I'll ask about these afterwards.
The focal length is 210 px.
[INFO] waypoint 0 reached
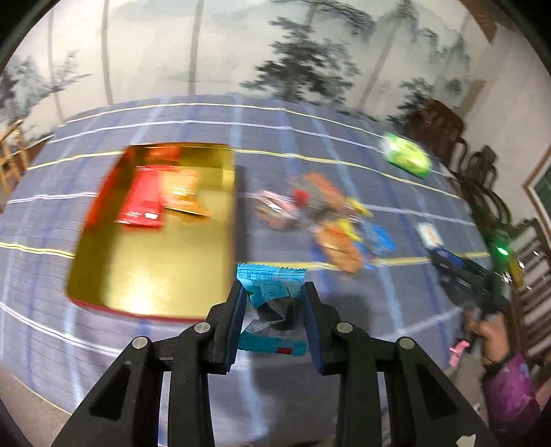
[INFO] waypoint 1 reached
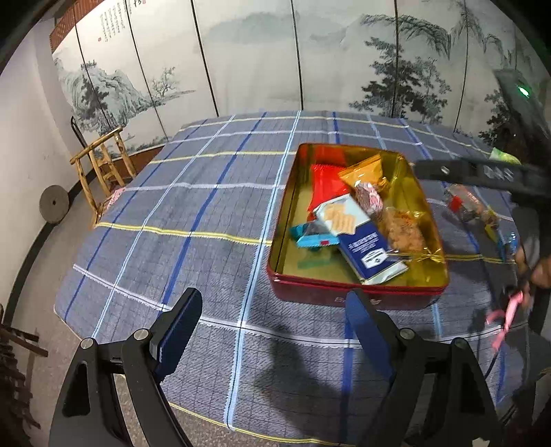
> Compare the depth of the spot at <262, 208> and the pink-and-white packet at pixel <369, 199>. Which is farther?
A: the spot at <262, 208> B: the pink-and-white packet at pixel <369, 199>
A
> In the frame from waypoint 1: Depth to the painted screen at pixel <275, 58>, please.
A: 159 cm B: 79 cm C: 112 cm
B
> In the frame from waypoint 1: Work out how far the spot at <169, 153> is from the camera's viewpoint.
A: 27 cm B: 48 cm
B
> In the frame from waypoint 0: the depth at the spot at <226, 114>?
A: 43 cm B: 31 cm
A
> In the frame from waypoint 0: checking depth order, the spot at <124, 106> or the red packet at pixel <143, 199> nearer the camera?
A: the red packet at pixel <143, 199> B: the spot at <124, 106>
A
